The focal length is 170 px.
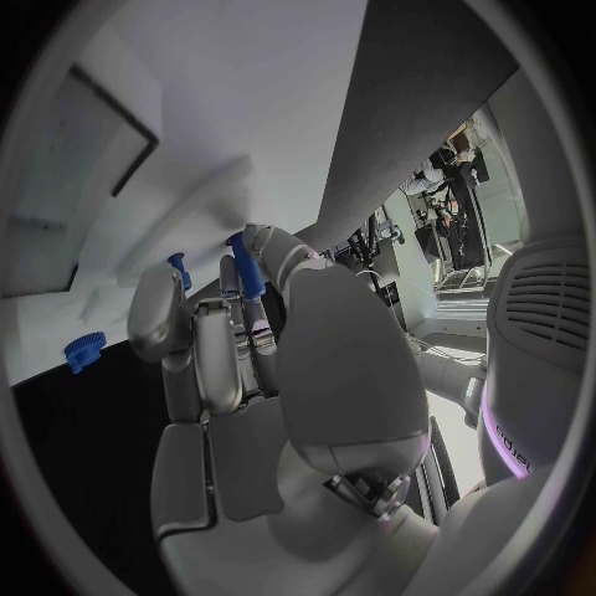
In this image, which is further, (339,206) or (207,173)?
(339,206)

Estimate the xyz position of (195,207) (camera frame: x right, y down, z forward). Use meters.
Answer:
(-0.050, -0.036, 0.071)

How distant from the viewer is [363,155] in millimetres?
118

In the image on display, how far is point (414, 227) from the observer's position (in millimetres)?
2387

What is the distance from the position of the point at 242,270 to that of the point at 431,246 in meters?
3.371

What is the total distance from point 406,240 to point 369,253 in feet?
7.879

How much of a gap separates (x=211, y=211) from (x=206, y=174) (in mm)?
20

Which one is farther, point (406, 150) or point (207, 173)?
point (406, 150)

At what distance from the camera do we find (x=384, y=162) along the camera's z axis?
139 millimetres

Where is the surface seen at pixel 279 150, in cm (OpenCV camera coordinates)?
(-0.7, -6.1, 7.3)

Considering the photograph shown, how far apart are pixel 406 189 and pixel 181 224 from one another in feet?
8.492

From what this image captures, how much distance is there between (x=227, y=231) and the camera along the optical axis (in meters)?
0.112

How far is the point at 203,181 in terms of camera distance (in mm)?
65

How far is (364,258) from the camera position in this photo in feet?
2.445

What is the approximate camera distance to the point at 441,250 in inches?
87.19

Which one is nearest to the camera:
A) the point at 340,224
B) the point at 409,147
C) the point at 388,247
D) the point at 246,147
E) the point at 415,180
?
the point at 246,147

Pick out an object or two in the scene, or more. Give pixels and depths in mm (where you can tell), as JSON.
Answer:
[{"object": "slim blue peg", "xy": [242, 268], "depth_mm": 122}, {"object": "blue toothed wheel", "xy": [82, 352]}]

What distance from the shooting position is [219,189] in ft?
0.230
